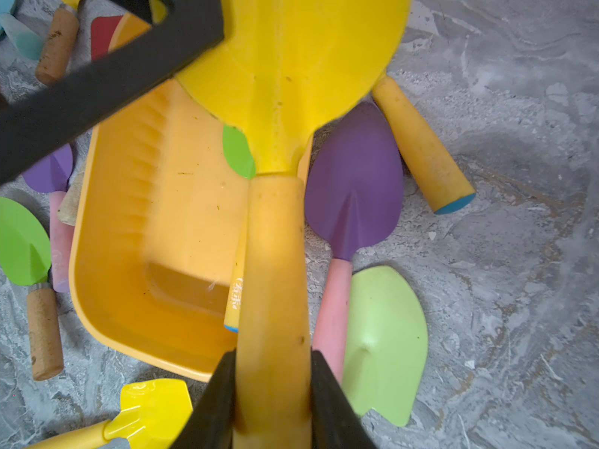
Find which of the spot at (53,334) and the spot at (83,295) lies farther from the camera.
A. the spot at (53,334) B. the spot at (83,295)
A.

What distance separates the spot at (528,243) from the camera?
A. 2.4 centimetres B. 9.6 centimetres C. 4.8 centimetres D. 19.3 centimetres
D.

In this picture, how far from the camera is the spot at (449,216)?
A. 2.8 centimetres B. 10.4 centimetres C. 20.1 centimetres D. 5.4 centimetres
C.

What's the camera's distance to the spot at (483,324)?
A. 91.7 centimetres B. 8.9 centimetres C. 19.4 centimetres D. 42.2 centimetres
C.

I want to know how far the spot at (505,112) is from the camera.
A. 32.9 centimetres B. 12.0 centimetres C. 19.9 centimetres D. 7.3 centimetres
C.

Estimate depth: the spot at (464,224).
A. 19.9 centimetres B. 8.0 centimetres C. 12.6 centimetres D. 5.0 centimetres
A.

